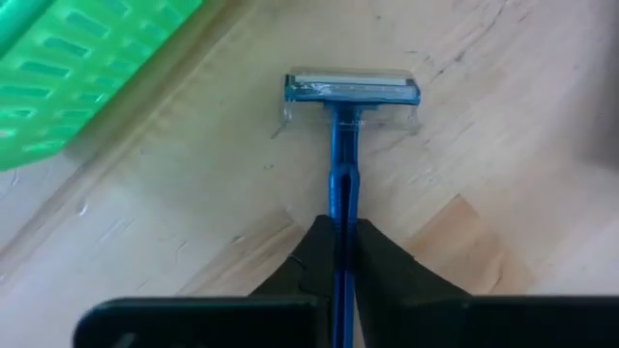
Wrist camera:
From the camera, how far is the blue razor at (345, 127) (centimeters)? 10.1 centimeters
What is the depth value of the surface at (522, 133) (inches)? 4.0 inches
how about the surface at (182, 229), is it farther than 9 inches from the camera no
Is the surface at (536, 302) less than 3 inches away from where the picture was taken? yes
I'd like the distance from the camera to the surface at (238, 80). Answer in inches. 4.1 inches
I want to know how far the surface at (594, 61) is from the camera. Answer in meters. 0.099 meters
